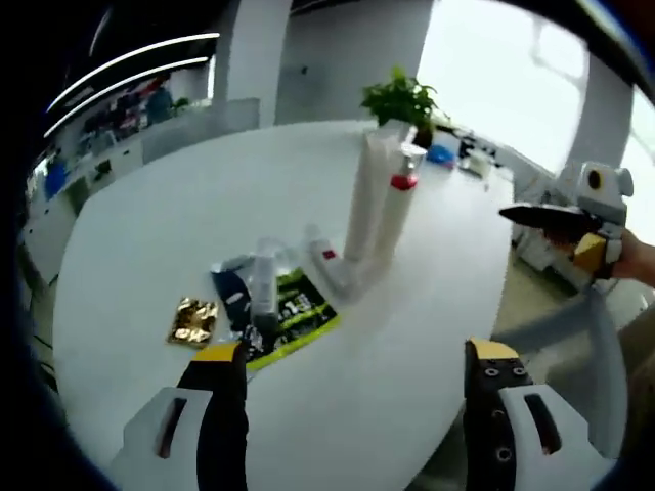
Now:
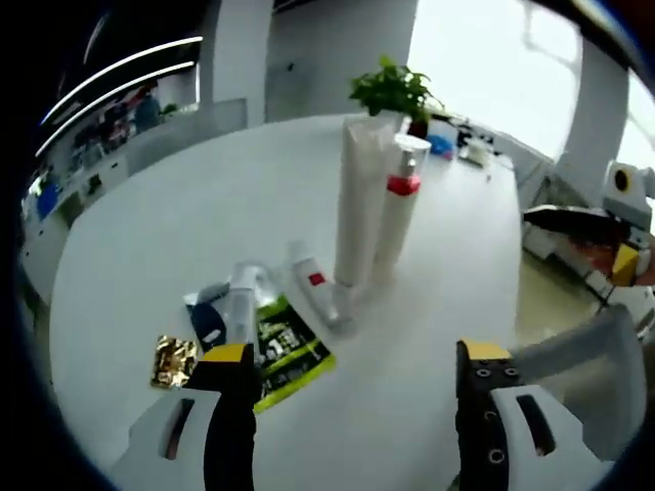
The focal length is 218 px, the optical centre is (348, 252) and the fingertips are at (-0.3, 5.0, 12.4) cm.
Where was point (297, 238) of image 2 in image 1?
[312, 223]
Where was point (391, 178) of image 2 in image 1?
[394, 177]
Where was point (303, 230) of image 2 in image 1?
[317, 218]
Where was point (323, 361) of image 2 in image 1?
[331, 320]
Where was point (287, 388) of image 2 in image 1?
[298, 341]
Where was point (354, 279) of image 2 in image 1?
[361, 255]
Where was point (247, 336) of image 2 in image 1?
[270, 292]
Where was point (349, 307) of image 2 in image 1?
[355, 278]
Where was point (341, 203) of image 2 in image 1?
[355, 197]
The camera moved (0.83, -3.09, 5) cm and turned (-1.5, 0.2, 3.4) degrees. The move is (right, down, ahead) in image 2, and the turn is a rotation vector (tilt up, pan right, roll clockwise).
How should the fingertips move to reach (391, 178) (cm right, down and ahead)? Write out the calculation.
Match in image 1: (394, 177)
Lens distortion: too large to triangulate
Depth by eye: about 18.5 cm
Right of the camera: about 3.9 cm
Down from the camera: about -6.6 cm
Offset = (right, down, depth) - fingertips = (3.9, -6.6, 18.5) - (-0.3, 5.0, 12.4) = (4.2, -11.6, 6.1) cm
Between the fingers? no
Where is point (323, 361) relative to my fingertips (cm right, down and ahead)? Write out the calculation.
Match in image 1: (331, 320)
Lens distortion: too large to triangulate
Depth by eye: about 18.5 cm
Right of the camera: about -2.3 cm
Down from the camera: about 10.3 cm
Offset = (right, down, depth) - fingertips = (-2.3, 10.3, 18.5) - (-0.3, 5.0, 12.4) = (-2.0, 5.3, 6.1) cm
Between the fingers? no
